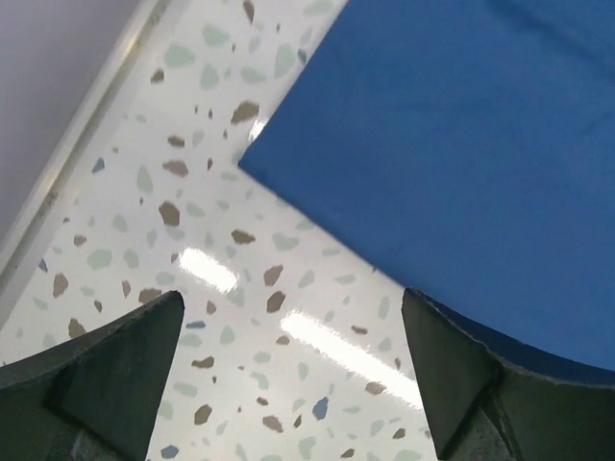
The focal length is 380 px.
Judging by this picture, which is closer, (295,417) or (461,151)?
(461,151)

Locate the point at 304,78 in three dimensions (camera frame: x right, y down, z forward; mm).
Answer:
(-8, -122, 292)

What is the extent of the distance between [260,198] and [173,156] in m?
0.078

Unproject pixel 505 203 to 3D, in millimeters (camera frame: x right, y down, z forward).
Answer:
(157, -25, 303)

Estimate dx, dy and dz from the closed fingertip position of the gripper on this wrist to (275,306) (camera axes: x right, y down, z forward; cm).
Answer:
(-2.4, 3.7, 16.6)

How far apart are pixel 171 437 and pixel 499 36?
1.413 ft

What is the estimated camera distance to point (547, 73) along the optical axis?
0.969 feet

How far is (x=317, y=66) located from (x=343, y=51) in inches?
0.93

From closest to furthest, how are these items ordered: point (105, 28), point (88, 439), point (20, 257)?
1. point (88, 439)
2. point (105, 28)
3. point (20, 257)

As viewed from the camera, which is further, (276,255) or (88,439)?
(276,255)

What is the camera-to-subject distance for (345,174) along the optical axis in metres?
0.298

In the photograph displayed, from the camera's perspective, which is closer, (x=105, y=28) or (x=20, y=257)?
(x=105, y=28)

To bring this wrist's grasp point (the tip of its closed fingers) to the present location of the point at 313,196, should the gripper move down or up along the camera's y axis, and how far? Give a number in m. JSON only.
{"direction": "up", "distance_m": 0.054}

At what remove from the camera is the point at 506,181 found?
0.302 meters

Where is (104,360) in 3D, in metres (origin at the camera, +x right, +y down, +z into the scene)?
(-0.051, 0.031, 0.091)

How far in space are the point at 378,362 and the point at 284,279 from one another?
0.353ft

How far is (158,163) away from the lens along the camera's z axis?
0.300m

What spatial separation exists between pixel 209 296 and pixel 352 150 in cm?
16.7

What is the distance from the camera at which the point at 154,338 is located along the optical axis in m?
0.120

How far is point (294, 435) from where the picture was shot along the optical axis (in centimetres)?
32.6

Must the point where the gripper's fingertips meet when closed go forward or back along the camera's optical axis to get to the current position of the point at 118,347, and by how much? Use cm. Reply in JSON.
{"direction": "back", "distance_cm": 5.1}

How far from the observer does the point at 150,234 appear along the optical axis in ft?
1.002

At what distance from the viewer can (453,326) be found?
4.02 inches

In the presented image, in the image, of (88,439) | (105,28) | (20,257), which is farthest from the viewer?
(20,257)

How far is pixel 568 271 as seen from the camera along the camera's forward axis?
31.0cm

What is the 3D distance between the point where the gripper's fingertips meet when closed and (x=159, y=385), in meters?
0.056

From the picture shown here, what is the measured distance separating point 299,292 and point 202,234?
9.3 centimetres
